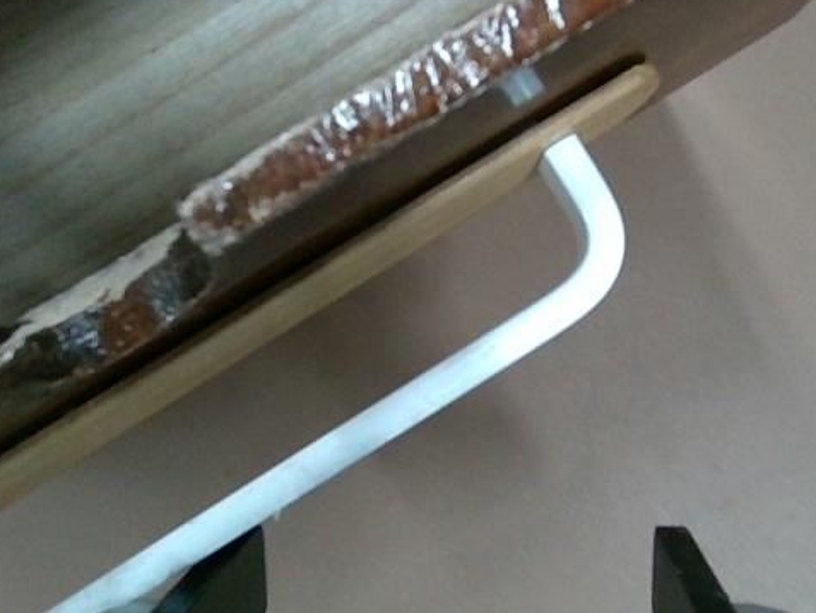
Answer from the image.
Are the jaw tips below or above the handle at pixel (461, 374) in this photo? Below.
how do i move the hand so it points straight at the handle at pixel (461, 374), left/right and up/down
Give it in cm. Right: 0.3 cm, then up: 5.3 cm.
